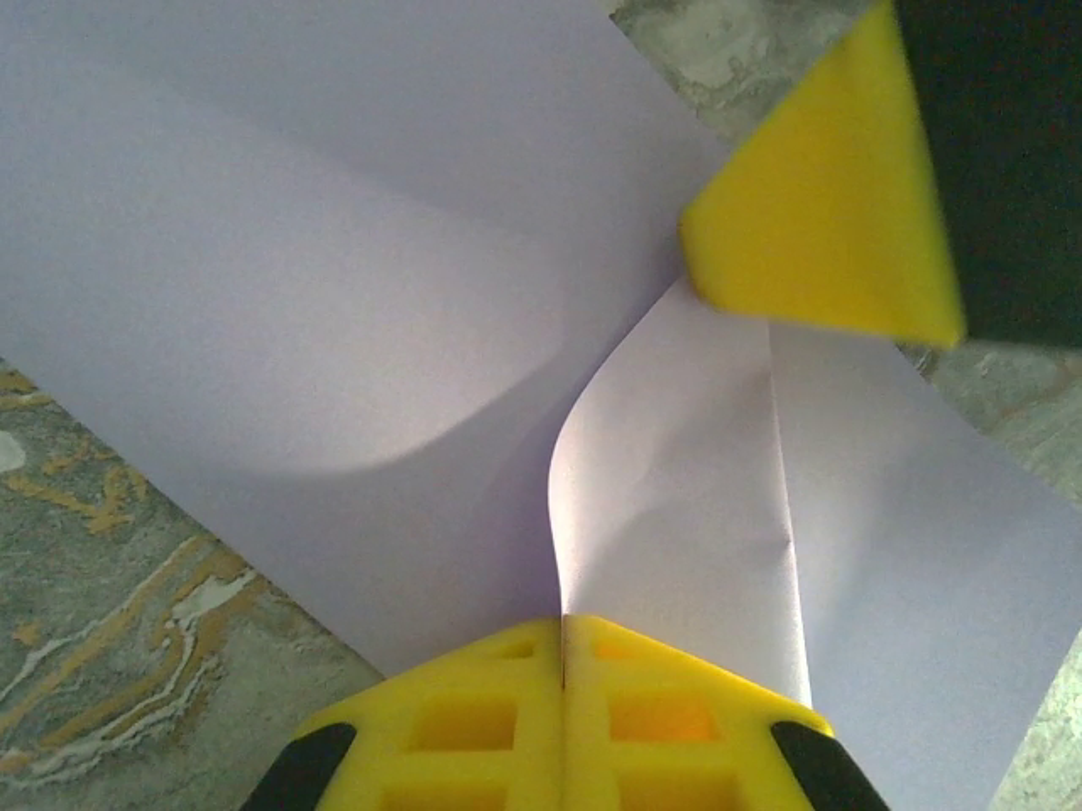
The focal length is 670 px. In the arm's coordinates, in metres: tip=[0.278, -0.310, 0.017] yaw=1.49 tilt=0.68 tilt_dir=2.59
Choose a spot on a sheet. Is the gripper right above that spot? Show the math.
Sheet: at (338, 304)
Where the gripper would land: (552, 652)
Error right in the picture ≈ -0.031 m
Error up in the picture ≈ 0.049 m
Picture right, in the arm's axes = (cos(yaw), sin(yaw)) = (cos(1.49), sin(1.49)) = (0.081, 0.997)
Picture up, in the arm's axes = (-sin(yaw), cos(yaw)) = (-0.997, 0.081)
Move = error right × picture right + error up × picture up = -0.031 × (0.081, 0.997) + 0.049 × (-0.997, 0.081) = (-0.051, -0.027) m
Target = tip + move = (0.278, -0.310) + (-0.051, -0.027) = (0.227, -0.337) m
Distance to move = √((-0.051)² + (-0.027)²) = 0.058 m
Lined up (within 0.02 m)? 0.058 ≥ 0.02, so no
